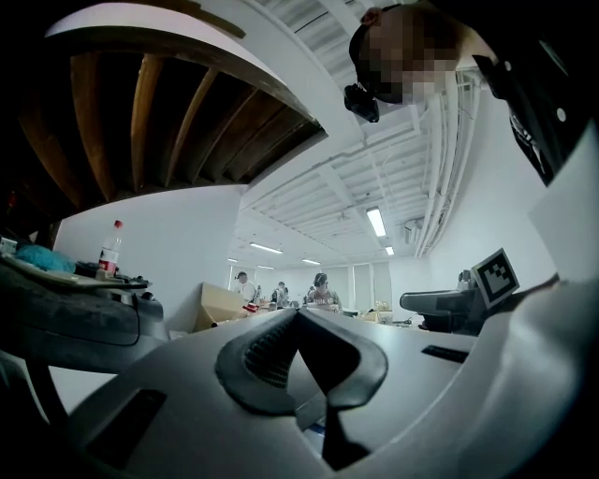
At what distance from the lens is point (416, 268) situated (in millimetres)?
4045

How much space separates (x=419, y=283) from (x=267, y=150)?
18.807ft

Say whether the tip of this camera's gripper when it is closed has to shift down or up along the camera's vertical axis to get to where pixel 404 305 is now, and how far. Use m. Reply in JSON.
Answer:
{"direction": "down", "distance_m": 0.061}

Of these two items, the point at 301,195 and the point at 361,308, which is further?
the point at 361,308

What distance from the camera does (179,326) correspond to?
0.968 metres

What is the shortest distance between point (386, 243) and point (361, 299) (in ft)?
7.717

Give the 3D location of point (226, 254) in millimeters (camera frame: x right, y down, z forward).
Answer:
(-841, 180, 1575)

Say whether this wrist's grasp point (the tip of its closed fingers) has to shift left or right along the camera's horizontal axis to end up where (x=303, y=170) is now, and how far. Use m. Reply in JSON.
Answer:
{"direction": "right", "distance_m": 0.061}

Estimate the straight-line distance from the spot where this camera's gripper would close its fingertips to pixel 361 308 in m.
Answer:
5.771

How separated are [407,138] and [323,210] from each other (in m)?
1.781

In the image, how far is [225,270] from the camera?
1.522 m

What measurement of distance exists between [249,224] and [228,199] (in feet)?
5.521

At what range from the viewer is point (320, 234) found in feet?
12.276

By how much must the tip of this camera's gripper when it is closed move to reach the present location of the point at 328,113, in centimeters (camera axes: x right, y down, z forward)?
(22.7, -99.6, 71.6)

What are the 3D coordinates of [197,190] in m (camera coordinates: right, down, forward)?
(-1.087, -0.543, 1.306)

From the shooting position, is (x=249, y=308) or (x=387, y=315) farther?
(x=387, y=315)

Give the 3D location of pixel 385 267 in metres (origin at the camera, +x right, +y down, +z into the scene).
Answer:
(3.306, 1.028, 4.755)

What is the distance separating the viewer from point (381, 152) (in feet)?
4.446

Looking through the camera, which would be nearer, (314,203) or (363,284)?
(314,203)

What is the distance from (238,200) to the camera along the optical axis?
1.794m

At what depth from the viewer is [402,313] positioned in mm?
3933

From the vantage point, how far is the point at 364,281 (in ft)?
16.221

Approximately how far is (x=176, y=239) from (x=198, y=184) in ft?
2.024

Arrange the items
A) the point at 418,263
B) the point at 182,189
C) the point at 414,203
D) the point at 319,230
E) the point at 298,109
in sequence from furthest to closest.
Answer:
the point at 418,263 > the point at 319,230 > the point at 414,203 > the point at 182,189 > the point at 298,109

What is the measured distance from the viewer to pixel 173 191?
1.084 meters

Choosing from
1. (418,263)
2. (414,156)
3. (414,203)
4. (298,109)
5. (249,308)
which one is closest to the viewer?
(298,109)

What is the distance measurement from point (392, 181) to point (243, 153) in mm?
1999
